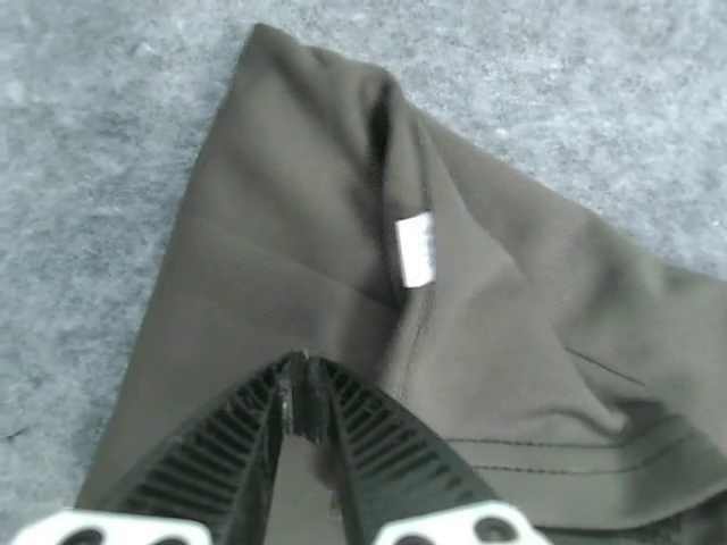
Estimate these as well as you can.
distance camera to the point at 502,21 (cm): 16
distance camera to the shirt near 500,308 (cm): 14
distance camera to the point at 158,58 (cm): 16
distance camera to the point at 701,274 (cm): 15
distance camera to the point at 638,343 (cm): 14
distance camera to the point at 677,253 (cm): 16
